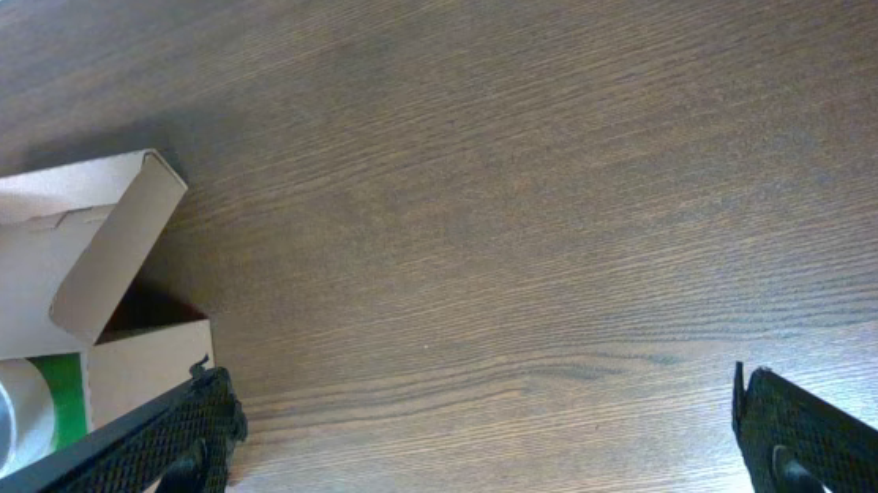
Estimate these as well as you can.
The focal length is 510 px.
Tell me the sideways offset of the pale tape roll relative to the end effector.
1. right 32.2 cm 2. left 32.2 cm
2
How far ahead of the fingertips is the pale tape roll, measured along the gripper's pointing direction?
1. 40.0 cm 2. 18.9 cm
2
